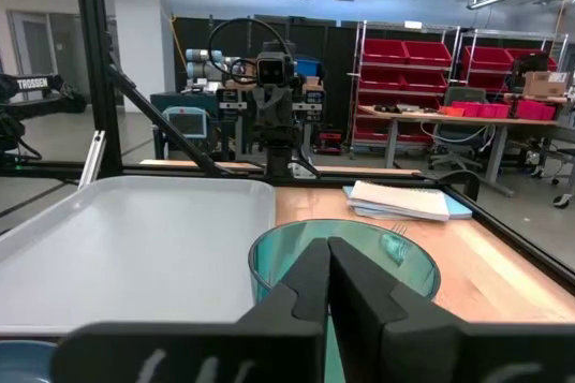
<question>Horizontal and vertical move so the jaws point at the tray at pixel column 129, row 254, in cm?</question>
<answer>Left: 22.4cm, then down: 18.2cm</answer>
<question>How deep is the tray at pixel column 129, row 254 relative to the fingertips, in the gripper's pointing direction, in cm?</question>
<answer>30.5cm</answer>
